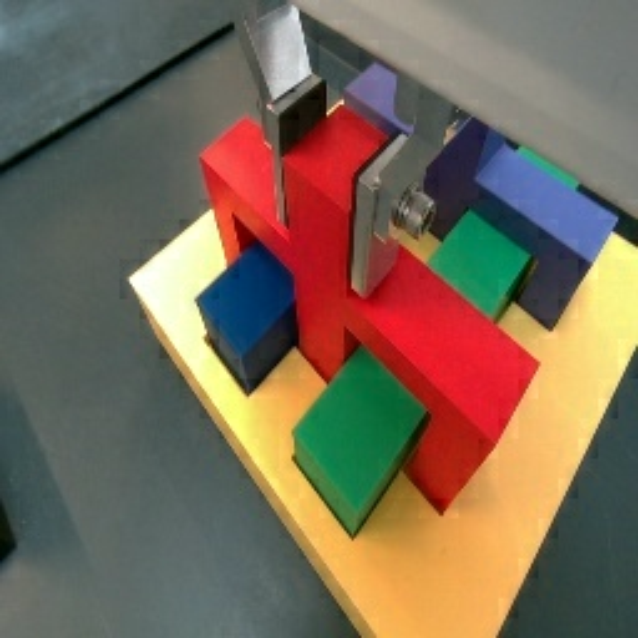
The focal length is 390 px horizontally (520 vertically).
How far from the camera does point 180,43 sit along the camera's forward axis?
43.2 cm

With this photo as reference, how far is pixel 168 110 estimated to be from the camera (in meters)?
0.397

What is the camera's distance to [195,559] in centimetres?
21.7

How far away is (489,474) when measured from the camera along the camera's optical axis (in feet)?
0.589

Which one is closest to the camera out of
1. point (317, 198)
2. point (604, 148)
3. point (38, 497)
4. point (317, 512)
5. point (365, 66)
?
point (604, 148)

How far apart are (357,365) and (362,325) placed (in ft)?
0.114

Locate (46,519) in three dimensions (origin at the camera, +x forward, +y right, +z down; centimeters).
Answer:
(22.9, -15.8, 9.0)

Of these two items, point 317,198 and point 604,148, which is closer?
point 604,148

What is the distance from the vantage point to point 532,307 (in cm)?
21.4

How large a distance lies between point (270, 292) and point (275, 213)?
1.54 inches

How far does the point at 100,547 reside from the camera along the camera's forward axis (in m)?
0.222

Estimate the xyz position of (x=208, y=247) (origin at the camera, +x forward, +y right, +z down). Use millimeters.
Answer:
(244, -65, -33)

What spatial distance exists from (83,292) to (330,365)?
21.9cm

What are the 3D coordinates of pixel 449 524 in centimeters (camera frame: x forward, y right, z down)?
(17.1, 6.1, 6.8)

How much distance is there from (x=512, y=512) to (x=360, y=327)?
3.85 inches

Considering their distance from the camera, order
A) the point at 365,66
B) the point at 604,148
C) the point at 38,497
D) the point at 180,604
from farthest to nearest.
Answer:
the point at 365,66 → the point at 38,497 → the point at 180,604 → the point at 604,148

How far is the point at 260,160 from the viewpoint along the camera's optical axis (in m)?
0.179

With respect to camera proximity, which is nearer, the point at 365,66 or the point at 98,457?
the point at 98,457

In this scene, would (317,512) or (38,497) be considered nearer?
(317,512)

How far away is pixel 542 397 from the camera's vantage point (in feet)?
0.639

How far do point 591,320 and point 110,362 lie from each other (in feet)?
0.996

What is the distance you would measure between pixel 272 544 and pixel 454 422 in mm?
134

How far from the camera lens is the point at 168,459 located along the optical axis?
0.795 feet
